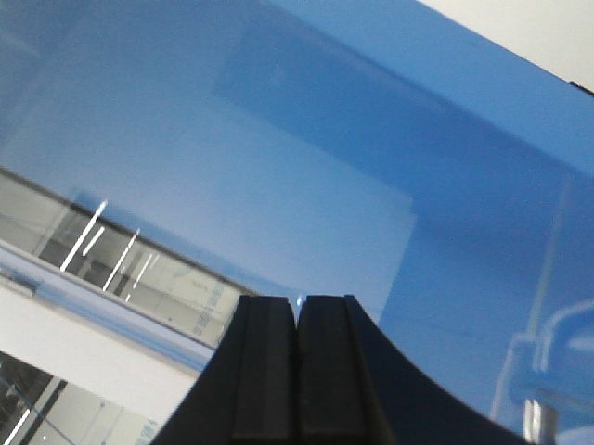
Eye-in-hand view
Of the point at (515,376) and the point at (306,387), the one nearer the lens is the point at (306,387).
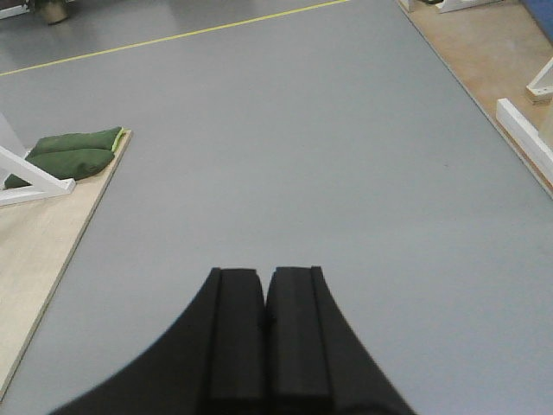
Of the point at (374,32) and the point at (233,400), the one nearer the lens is the point at (233,400).
